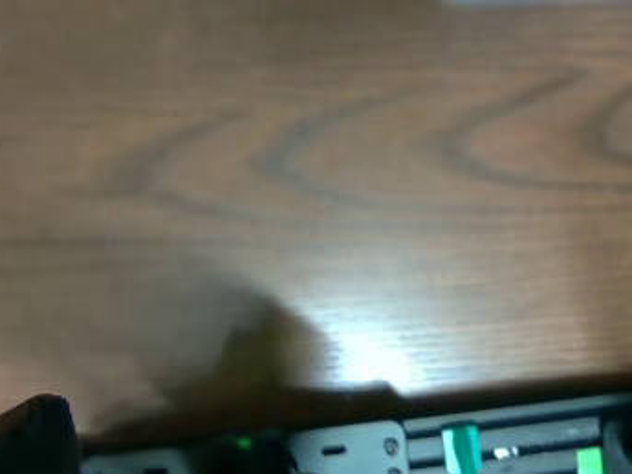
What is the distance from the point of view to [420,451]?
36.9 cm

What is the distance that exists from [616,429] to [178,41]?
0.366m

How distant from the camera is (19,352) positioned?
393 millimetres

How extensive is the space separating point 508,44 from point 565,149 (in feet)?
0.248

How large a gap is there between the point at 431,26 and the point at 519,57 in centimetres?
5.9

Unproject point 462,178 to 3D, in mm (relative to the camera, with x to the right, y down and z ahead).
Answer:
(94, -37, 374)

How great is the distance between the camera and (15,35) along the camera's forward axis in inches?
14.61

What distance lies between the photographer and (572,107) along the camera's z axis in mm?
367

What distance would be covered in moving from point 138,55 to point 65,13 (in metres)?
0.052

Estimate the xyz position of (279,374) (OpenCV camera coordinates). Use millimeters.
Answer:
(-23, 89, 391)

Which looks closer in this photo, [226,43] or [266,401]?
[226,43]

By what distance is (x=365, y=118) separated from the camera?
372 millimetres

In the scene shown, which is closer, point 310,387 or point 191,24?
point 191,24

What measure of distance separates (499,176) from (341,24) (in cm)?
13.8

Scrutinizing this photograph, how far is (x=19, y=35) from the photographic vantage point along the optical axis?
1.217 ft

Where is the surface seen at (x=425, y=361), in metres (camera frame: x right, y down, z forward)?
(0.072, 0.081, 0.388)

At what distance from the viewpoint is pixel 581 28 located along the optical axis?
361 millimetres

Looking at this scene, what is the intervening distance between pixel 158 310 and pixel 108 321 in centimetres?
3.3

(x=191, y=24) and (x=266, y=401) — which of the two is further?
(x=266, y=401)

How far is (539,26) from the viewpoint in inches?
14.25

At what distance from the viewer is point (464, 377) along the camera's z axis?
38.9 cm
